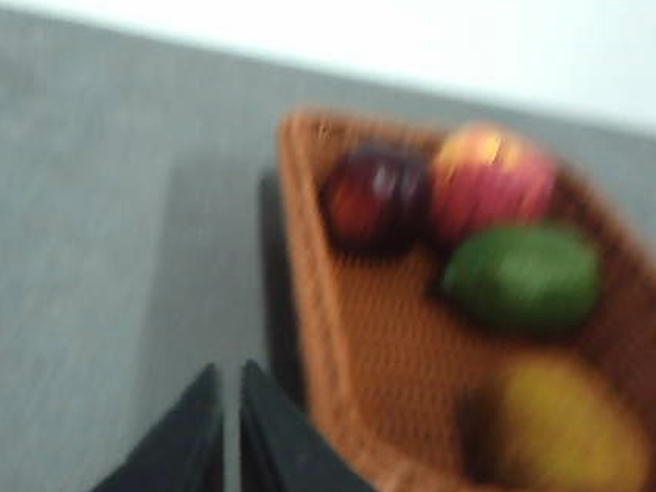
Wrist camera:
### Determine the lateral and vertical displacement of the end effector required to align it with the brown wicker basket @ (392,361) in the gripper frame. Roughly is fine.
right 0.07 m / down 0.11 m

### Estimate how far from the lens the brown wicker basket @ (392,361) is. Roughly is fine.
0.33 m

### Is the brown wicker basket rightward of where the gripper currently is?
yep

